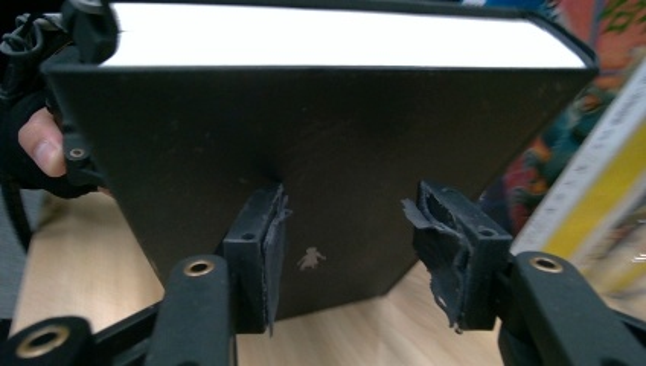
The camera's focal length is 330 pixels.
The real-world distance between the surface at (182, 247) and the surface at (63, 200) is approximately twenty-seven centimetres.
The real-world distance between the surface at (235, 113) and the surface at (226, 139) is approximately one centimetre.
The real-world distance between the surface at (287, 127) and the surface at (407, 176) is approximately six centimetres.
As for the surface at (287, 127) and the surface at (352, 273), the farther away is the surface at (352, 273).
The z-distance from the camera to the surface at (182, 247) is twelve centimetres.
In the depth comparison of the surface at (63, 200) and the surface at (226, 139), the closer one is the surface at (226, 139).
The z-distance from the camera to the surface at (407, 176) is fourteen centimetres.
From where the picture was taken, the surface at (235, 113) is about nine centimetres away.
